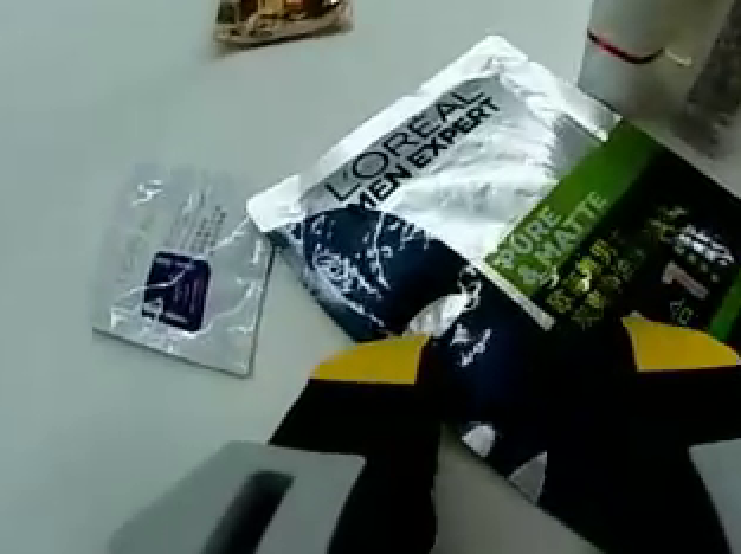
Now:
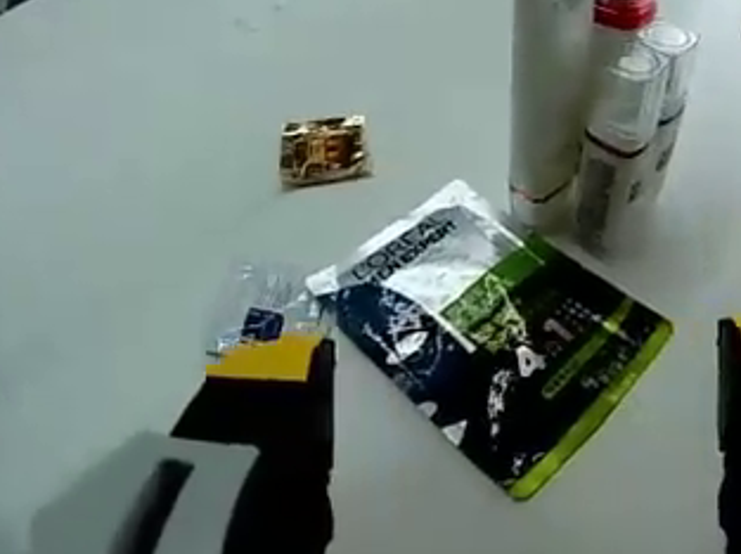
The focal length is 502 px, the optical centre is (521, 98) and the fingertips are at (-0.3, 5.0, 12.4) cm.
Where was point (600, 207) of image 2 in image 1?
out of view
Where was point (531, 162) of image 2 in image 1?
out of view
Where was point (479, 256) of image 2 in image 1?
[541, 156]
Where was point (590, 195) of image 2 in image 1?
[727, 52]
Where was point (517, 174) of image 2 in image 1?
[617, 15]
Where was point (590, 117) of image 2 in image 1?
out of view
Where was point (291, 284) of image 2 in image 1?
[222, 209]
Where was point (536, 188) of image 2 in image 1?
[643, 39]
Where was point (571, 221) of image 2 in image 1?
[675, 97]
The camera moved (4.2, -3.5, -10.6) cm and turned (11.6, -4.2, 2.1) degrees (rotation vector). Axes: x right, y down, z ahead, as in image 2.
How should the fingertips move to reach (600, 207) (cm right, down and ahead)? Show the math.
Same point in image 1: out of view, so can't triangulate
Estimated depth ≈ 24.7 cm
Right of the camera ≈ 4.0 cm
Down from the camera ≈ 5.5 cm
From the fingertips = (right, down, depth) - fingertips = (4.0, 5.5, 24.7) - (-0.3, 5.0, 12.4) = (4.3, 0.5, 12.3) cm
Would the fingertips close on that exact spot? no
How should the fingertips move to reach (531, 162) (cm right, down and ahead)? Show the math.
Same point in image 1: out of view, so can't triangulate
Estimated depth ≈ 24.6 cm
Right of the camera = (x - centre x) * depth / focal length = (531 - 521) * 24.6 / 502 = 0.5 cm
Down from the camera = (y - centre y) * depth / focal length = (162 - 98) * 24.6 / 502 = 3.1 cm
From the fingertips = (right, down, depth) - fingertips = (0.5, 3.1, 24.6) - (-0.3, 5.0, 12.4) = (0.8, -1.9, 12.2) cm
Would the fingertips close on that exact spot? no
